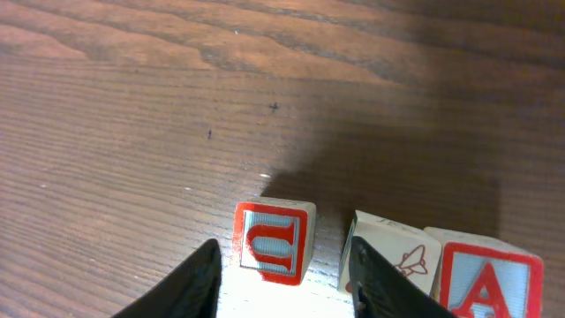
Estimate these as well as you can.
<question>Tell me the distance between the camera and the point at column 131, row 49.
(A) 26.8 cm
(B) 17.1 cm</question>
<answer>(B)</answer>
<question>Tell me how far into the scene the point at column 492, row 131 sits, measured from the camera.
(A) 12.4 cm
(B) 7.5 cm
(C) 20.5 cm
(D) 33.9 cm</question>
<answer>(A)</answer>
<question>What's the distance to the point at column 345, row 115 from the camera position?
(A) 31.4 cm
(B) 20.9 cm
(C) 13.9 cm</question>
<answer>(C)</answer>
